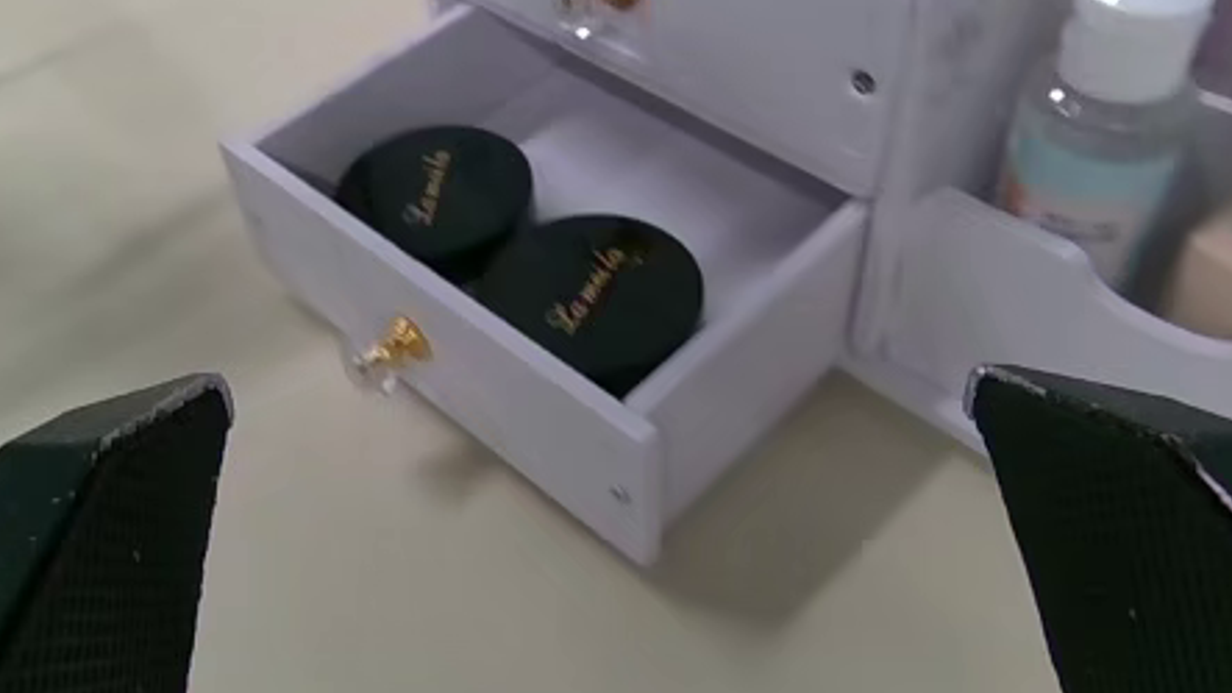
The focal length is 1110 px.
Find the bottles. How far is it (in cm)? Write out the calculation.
Position in the image: (1102, 90)
Opposite edges: (1046, 78), (1185, 141)
Apparent size = √((1185 − 1046)² + (141 − 78)²) = 153 px
Physical size ≈ 2.9 cm
Distance = focal length × physical size ÷ apparent size = 1110 × 2.9 ÷ 153 = 21.0 cm
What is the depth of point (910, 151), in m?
0.236
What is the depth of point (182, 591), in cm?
8.7
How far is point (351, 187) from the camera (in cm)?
29.6
